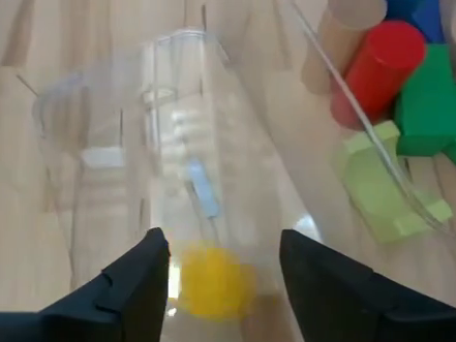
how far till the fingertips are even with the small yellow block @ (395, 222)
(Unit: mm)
62 mm.

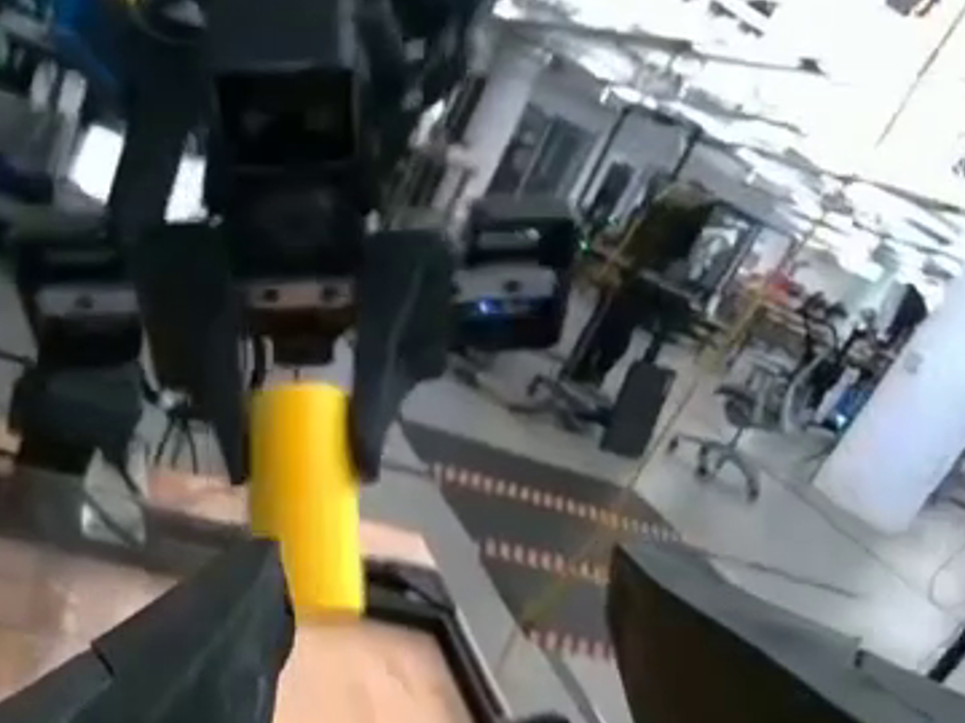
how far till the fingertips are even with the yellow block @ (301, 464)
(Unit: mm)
114 mm.

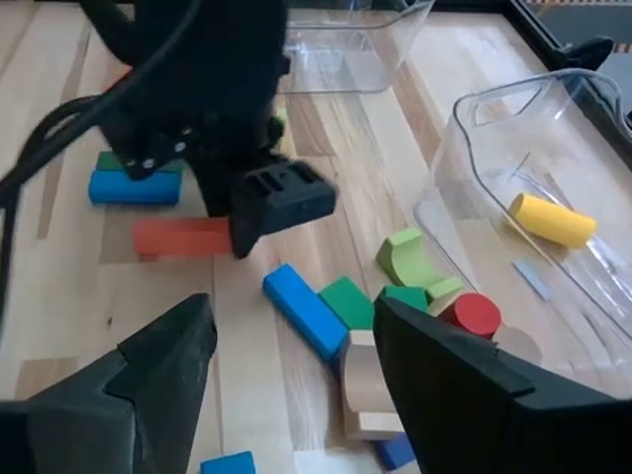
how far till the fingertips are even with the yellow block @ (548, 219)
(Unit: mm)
250 mm.

